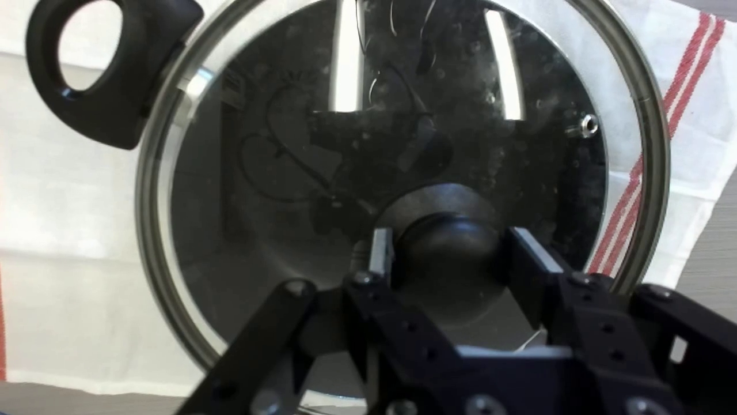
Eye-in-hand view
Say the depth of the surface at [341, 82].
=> 0.188 m.
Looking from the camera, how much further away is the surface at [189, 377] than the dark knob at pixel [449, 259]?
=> 0.231 m.
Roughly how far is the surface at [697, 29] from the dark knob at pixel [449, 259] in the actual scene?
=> 0.322 m.
